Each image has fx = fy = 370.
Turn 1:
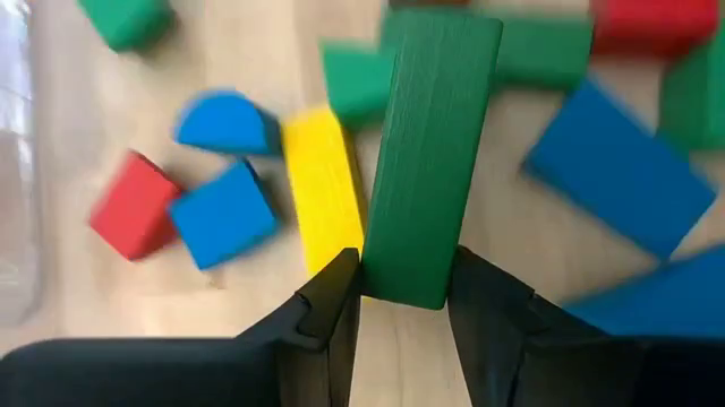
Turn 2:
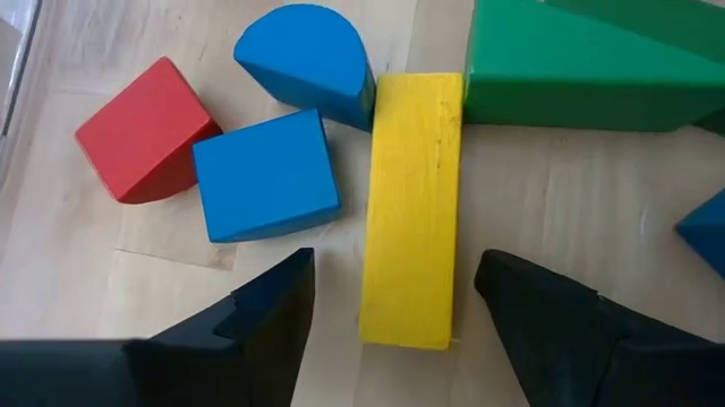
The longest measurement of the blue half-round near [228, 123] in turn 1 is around 3.6 cm.
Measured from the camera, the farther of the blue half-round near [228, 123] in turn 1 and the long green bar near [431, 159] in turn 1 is the blue half-round.
